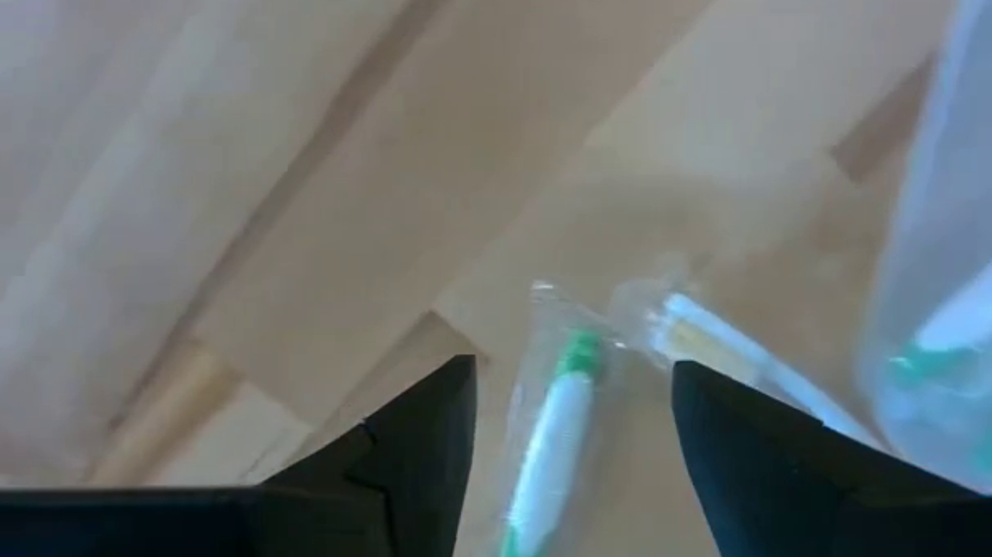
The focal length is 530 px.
What's the planar correction from the current tool axis to the toothbrush at 543,487 in meters? Use a full sentence.
Answer:
Depth aside, aligning with the toothbrush at 543,487 needs a move of 0.006 m to the left and 0.048 m down.
how far is the toothbrush at 543,487 in front of gripper along the direction its pointing
Give it in meters. Use a full sentence.
Answer:
Along the gripper's pointing direction, the toothbrush at 543,487 lies ahead of the fingertips by 0.023 m.
